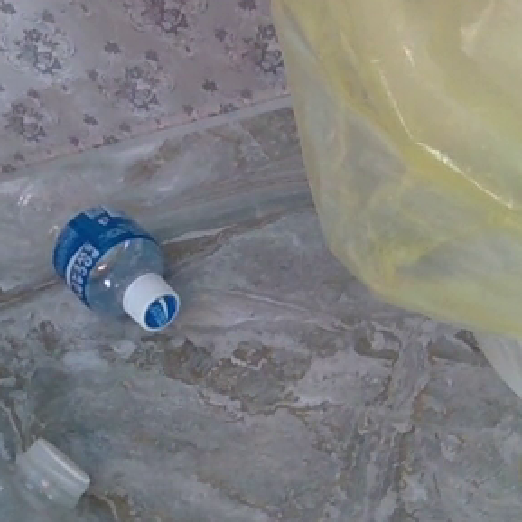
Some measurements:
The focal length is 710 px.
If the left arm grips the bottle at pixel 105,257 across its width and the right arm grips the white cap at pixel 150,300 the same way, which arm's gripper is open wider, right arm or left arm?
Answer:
left arm
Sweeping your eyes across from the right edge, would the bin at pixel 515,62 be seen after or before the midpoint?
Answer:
before
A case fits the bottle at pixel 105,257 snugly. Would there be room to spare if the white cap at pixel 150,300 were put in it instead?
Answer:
yes
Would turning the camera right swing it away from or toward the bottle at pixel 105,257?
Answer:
away from
